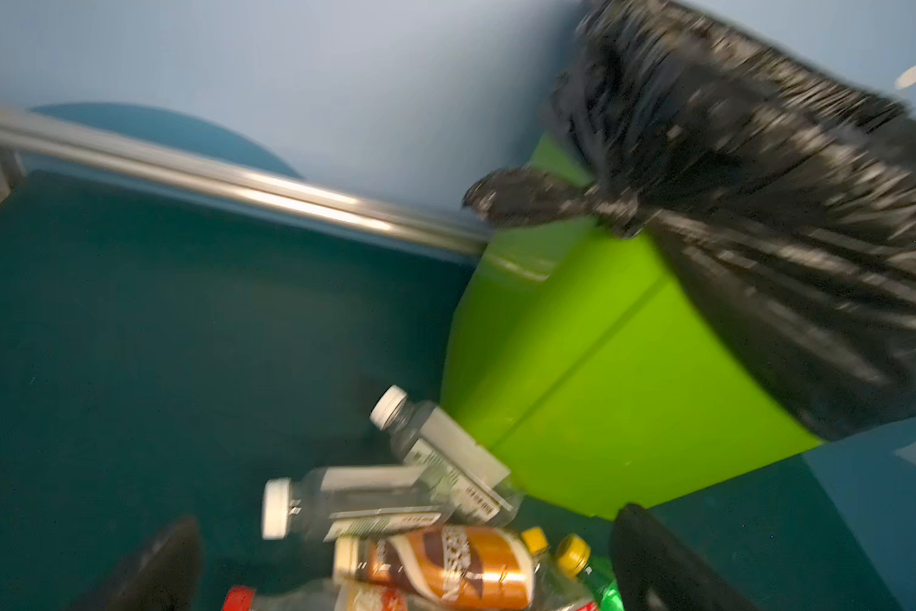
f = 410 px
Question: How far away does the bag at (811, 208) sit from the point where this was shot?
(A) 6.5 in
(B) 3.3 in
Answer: (A)

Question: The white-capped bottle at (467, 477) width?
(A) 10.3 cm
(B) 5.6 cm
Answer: (B)

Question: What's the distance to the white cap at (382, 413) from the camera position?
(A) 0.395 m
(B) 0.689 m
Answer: (A)

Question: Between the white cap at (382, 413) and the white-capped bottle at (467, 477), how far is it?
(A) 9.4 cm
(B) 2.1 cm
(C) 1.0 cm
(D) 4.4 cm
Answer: (A)

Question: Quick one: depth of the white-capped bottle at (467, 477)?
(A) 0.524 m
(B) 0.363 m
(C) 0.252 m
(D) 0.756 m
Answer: (B)

